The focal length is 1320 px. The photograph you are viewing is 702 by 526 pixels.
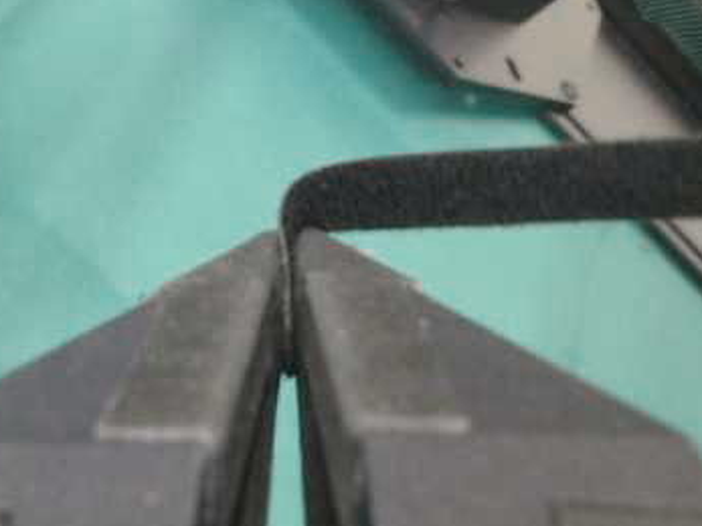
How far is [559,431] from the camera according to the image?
0.098 m

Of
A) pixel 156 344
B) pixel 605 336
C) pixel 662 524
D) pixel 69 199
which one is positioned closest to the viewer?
pixel 662 524

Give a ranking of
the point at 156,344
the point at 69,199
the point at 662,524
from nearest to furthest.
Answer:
the point at 662,524, the point at 156,344, the point at 69,199

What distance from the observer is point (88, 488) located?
0.289ft

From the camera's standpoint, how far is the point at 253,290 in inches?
5.33

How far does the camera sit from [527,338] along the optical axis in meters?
0.475

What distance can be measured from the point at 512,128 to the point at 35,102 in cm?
21.1

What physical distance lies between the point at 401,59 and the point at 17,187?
0.598ft

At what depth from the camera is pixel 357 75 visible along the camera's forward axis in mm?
467

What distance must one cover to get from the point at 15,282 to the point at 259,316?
218mm

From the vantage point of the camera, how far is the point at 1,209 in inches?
13.43

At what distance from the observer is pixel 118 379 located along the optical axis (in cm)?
10.7

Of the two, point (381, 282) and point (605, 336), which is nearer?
point (381, 282)

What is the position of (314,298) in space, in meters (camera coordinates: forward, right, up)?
(0.130, -0.004, -0.003)

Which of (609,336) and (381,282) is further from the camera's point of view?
(609,336)

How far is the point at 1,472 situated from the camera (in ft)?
0.290

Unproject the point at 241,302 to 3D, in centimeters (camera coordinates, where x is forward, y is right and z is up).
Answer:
(13.1, -1.0, -0.4)

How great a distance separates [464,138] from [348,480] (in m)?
0.405

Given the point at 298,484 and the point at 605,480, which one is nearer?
the point at 605,480

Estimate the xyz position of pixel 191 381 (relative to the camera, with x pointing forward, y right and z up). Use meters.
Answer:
(0.108, -0.013, -0.009)

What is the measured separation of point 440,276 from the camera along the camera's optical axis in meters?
0.456

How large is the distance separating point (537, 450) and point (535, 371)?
19mm

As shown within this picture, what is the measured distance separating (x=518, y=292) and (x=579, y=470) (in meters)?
0.394
